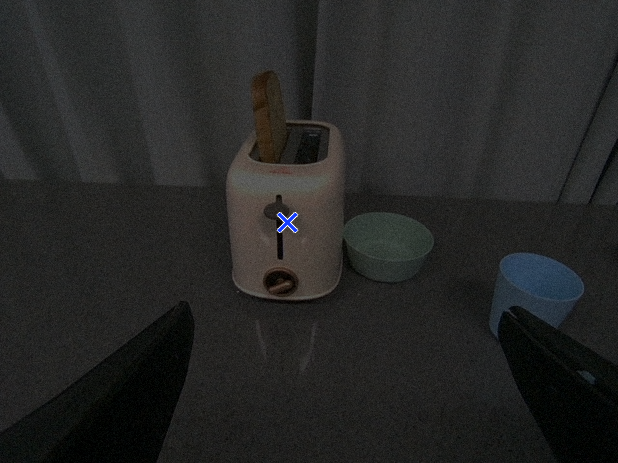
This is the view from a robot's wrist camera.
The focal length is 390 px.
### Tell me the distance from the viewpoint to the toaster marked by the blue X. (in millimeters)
Approximately 386 mm.

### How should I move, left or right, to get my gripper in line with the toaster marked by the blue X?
Left.

